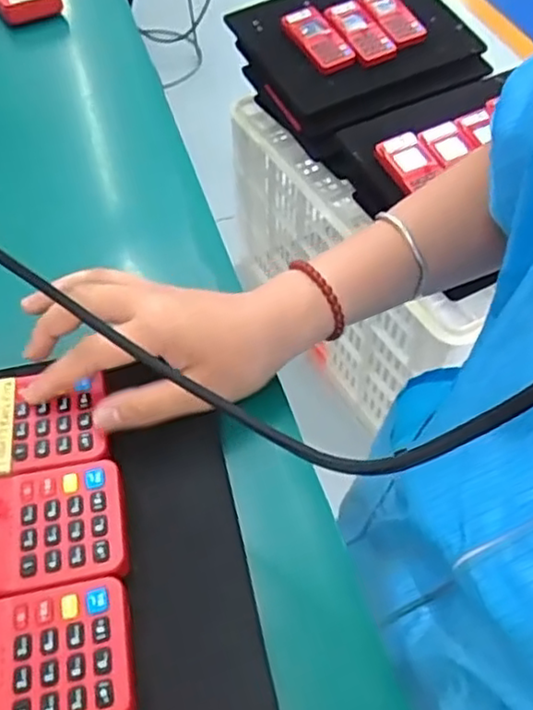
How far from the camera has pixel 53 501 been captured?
34.2cm

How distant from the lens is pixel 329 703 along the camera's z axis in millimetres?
564

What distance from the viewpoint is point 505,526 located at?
0.856 ft

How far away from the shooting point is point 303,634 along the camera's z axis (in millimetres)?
598

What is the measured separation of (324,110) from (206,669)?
81.7cm

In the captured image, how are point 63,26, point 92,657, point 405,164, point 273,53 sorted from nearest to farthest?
point 92,657, point 63,26, point 405,164, point 273,53

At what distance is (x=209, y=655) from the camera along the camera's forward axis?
1.052 ft

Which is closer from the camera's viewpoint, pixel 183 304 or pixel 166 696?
pixel 166 696

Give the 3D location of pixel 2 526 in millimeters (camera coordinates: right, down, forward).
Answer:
(-129, 83, 335)

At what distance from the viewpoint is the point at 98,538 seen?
0.333m

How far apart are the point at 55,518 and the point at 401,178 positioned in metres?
0.649

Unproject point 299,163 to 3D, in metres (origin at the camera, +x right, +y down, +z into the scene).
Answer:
(0.052, -0.304, 1.055)

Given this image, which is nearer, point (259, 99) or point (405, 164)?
point (405, 164)

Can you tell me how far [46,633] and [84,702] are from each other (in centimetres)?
3.4

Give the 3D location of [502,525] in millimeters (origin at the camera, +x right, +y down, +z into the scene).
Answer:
(93, 67, 263)

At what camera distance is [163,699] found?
1.002 feet

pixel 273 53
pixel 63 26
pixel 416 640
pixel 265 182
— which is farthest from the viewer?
pixel 265 182

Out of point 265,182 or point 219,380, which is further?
point 265,182

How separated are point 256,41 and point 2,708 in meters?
0.994

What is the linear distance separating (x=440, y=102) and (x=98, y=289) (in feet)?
2.381

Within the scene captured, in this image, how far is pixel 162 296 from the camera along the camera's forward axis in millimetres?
381

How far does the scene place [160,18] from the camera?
1.809 metres

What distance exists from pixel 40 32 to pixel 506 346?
2.042 ft
